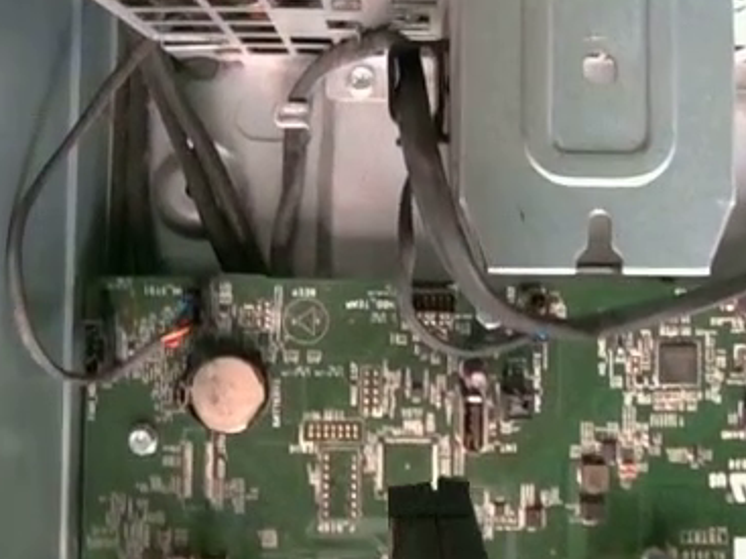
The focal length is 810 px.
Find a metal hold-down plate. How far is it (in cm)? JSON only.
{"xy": [594, 92], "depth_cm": 14.0}
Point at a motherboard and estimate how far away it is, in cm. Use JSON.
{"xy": [675, 456], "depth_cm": 22.0}
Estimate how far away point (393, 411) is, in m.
0.220
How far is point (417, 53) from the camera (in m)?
0.164
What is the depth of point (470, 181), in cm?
14.0
